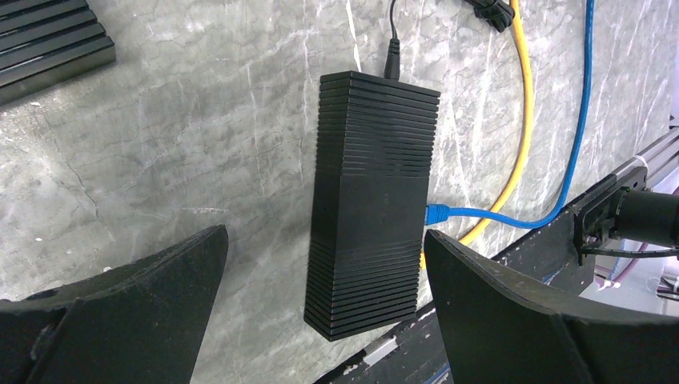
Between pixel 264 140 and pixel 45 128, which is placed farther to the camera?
pixel 264 140

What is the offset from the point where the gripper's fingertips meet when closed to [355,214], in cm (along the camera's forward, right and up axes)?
(3.0, 1.5, 0.7)

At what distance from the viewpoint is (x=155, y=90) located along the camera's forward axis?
14.4 centimetres

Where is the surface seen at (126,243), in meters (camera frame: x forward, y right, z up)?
(0.147, -0.091, -0.021)

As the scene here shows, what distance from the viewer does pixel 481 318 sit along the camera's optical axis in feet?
0.29

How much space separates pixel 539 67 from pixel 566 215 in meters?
0.17

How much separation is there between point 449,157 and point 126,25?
0.21 m

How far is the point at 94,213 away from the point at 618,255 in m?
0.51

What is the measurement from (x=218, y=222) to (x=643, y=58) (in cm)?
56.2

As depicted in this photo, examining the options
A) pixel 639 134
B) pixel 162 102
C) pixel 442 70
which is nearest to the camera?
pixel 162 102

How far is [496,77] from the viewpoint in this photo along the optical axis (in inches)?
10.78

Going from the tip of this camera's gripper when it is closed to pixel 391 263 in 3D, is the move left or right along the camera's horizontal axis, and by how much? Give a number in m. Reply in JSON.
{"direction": "right", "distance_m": 0.037}

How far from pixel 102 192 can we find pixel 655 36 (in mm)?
643

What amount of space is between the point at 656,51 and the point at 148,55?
0.62m

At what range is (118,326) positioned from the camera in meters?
0.08

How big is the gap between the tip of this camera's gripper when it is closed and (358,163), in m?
0.04

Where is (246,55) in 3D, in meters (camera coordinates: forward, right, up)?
(0.163, -0.044, 0.066)

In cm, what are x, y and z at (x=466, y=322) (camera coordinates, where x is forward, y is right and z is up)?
(10.1, 3.7, -3.8)

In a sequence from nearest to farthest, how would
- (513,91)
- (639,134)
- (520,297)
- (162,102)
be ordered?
1. (520,297)
2. (162,102)
3. (513,91)
4. (639,134)

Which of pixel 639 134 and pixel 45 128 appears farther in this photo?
pixel 639 134

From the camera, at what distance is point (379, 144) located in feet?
0.59

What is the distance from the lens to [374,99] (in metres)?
0.17

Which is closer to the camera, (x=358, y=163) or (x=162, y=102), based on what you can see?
(x=162, y=102)

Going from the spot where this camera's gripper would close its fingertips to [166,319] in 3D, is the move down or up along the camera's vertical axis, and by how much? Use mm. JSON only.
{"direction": "down", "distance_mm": 19}

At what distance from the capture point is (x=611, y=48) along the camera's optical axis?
1.260 ft

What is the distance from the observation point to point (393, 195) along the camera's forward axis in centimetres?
19.2

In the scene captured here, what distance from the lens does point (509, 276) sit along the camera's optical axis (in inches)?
3.62
